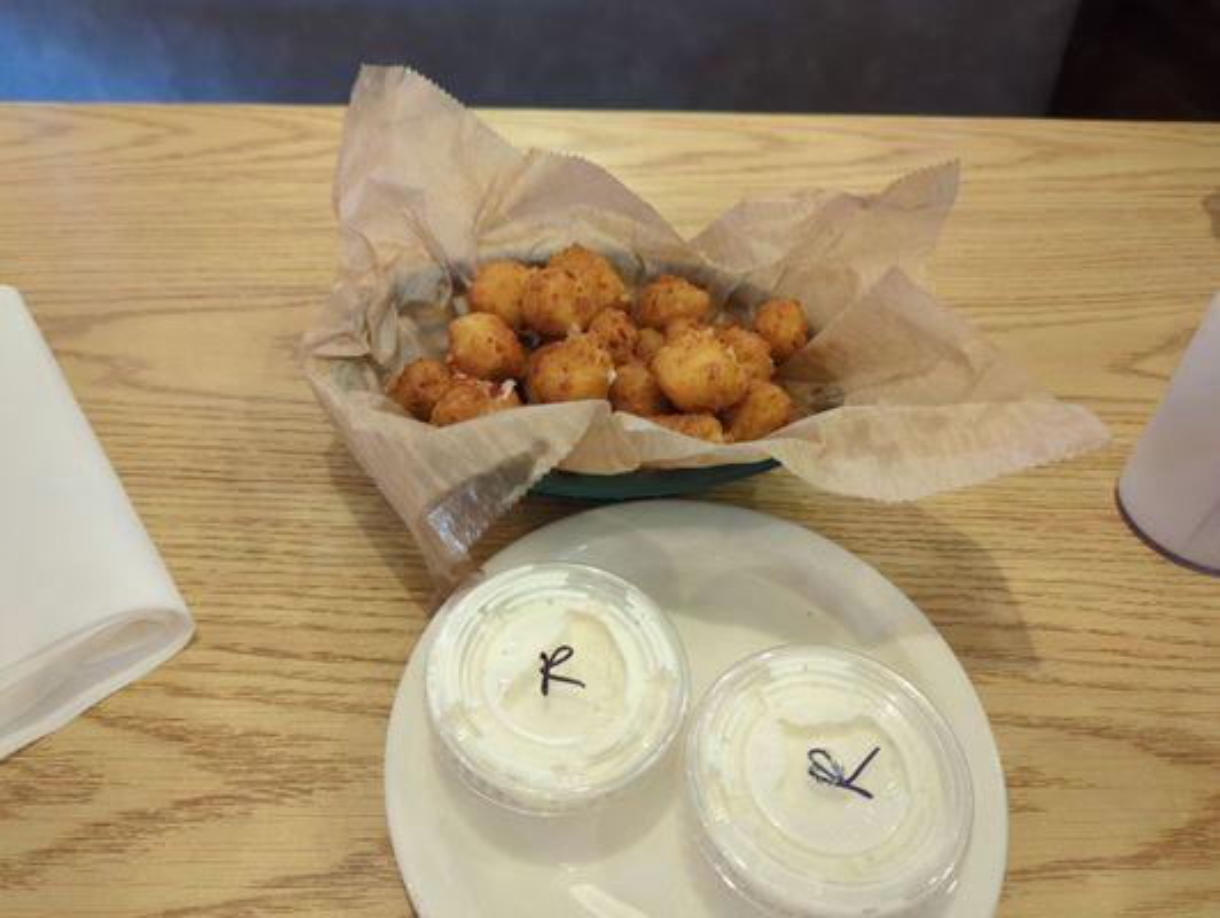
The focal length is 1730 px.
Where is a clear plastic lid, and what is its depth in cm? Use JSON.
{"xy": [553, 685], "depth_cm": 49.6}
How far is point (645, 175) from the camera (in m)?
0.731
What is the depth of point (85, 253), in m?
0.675
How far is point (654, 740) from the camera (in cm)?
48.4
